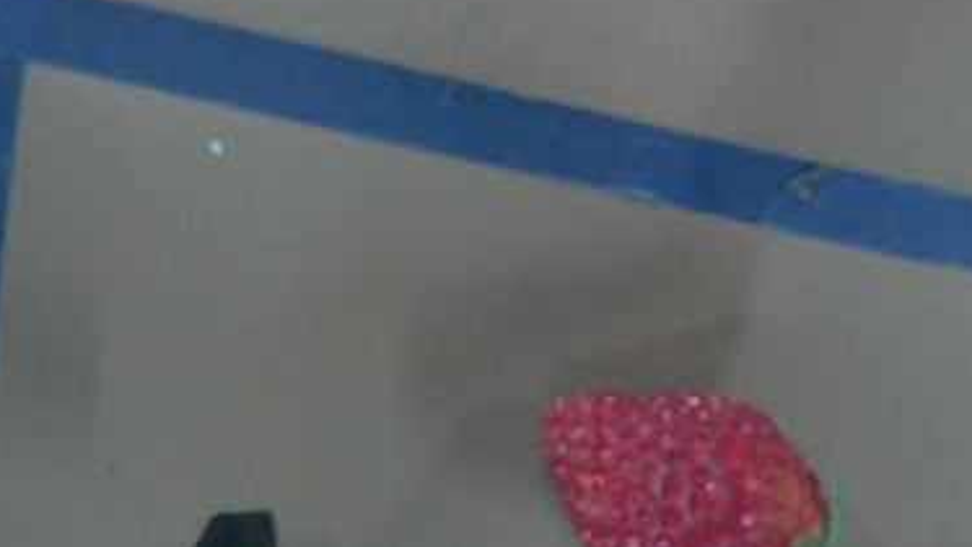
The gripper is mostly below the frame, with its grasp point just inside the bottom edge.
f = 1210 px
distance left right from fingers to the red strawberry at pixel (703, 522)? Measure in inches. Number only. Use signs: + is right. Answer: +0.3
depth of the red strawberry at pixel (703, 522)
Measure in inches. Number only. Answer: 5.7
